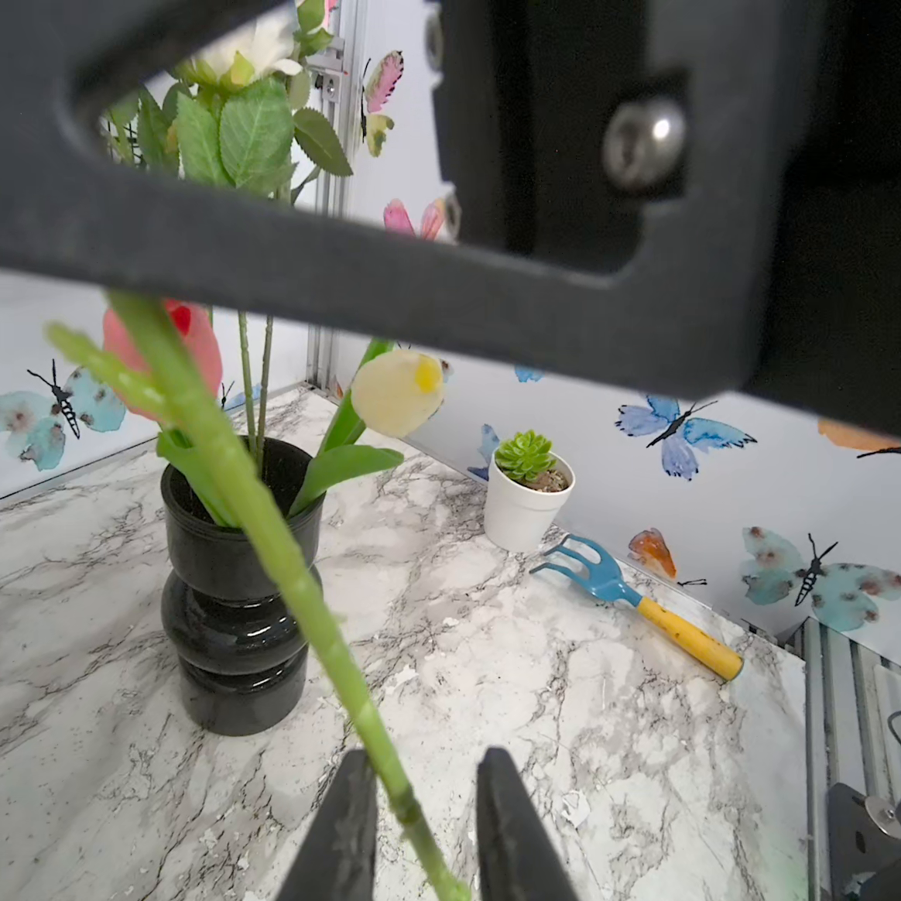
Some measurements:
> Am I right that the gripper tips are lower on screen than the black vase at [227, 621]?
Yes.
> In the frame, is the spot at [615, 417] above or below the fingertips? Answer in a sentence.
The spot at [615, 417] appears above the fingertips in the frame.
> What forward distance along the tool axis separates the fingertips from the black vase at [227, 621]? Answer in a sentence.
Counting only the direction the gripper points, the black vase at [227, 621] is ahead of the jaw tips by 0.18 metres.
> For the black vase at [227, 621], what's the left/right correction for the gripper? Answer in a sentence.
Lining my fingers up with the black vase at [227, 621] takes a sideways move of 0.12 metres left.
